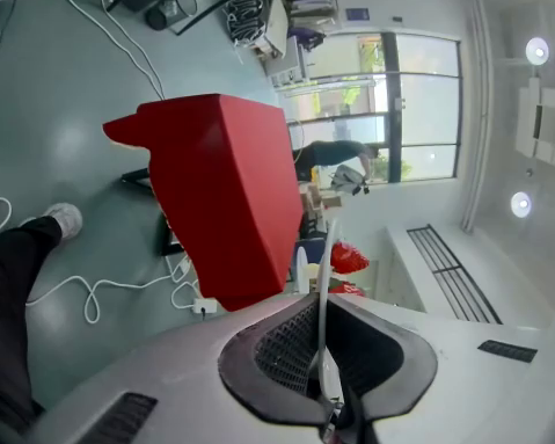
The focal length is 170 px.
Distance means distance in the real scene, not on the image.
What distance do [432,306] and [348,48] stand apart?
16.374ft

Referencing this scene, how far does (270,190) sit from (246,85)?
220.1 cm

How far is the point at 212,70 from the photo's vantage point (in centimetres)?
133.9

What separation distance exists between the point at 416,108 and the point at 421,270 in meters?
3.43

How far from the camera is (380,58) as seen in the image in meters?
2.23

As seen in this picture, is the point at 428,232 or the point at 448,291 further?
the point at 428,232

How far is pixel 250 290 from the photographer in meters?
0.68

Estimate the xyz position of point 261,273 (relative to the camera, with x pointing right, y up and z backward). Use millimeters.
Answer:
(-61, -184, -638)

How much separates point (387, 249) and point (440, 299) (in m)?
2.32

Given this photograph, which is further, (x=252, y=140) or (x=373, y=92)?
(x=373, y=92)

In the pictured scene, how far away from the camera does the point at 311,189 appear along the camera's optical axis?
3.50 m

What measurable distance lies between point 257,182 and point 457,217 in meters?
5.42

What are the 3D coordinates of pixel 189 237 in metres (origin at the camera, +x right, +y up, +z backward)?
(-0.310, -0.055, -0.612)

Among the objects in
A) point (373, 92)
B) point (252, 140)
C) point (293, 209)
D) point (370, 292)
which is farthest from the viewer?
point (370, 292)

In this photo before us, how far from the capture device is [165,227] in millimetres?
997

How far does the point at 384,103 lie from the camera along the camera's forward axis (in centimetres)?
276.3

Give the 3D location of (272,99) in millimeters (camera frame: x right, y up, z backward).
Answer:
(-182, 2351, -2973)

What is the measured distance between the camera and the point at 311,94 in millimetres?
3108

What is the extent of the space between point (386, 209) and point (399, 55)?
3.47 m

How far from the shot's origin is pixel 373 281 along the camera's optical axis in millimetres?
4928

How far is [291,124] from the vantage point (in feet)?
11.37

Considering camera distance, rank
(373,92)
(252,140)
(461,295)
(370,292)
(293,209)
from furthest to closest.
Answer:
(370,292)
(373,92)
(461,295)
(293,209)
(252,140)

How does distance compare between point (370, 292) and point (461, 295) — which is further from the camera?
point (370, 292)
